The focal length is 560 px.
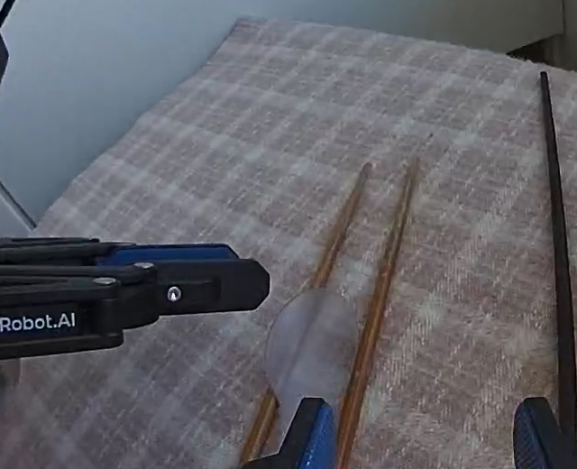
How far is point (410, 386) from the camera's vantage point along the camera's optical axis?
195 millimetres

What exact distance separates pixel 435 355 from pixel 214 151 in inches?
8.21

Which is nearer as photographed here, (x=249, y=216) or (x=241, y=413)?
(x=241, y=413)

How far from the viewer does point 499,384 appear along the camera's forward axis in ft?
0.59

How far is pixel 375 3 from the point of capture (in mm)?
490

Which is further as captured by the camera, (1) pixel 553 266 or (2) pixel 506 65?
(2) pixel 506 65

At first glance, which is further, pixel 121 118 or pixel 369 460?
pixel 121 118

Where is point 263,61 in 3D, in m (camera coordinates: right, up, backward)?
(-0.023, 0.131, -0.412)

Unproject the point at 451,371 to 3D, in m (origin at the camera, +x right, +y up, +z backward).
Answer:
(0.058, -0.050, -0.192)

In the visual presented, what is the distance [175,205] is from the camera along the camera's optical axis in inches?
12.96

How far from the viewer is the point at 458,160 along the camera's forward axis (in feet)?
0.87

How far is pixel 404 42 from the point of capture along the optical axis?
360 mm

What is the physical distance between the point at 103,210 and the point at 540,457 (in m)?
0.33

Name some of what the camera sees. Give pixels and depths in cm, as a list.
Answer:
- black chopstick (560, 246): 20.4 cm

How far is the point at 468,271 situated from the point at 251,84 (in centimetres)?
23.8

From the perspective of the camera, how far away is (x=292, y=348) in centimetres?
22.7

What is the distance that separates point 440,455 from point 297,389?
64 millimetres

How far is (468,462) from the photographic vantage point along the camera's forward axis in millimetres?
167
